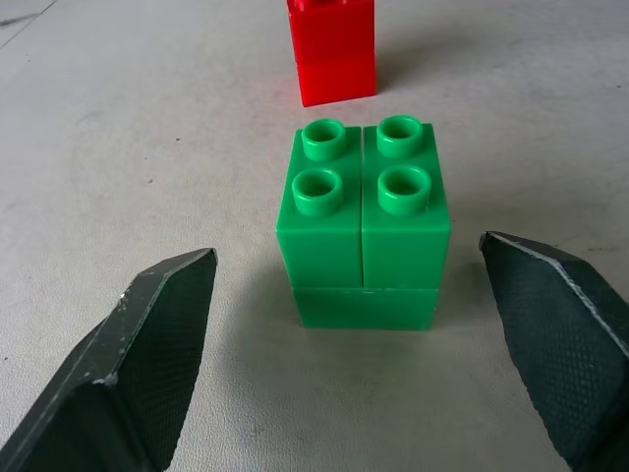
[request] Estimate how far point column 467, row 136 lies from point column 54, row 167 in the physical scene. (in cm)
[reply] approx 16.0 centimetres
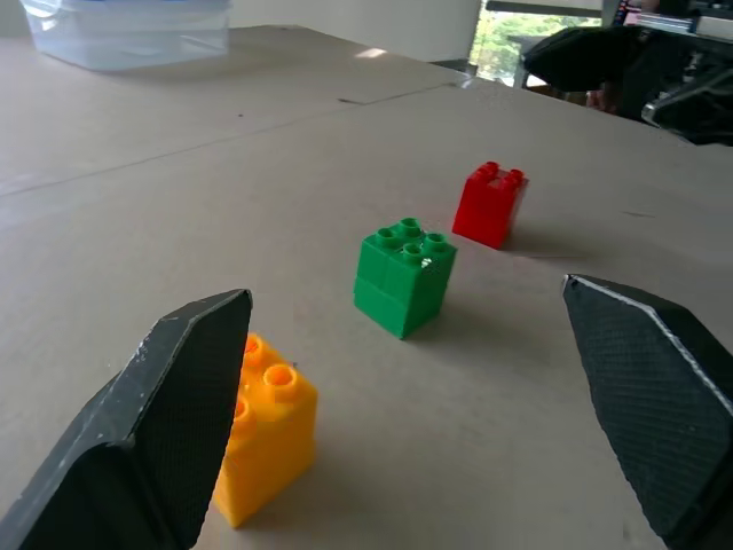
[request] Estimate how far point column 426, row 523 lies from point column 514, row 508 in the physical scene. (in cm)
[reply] approx 2.8 centimetres
